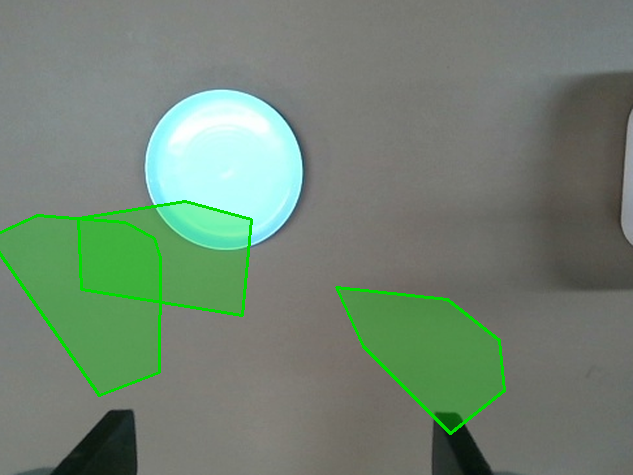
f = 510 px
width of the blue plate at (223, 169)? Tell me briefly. Side to side, the width of the blue plate at (223, 169) is about 18.7 cm.
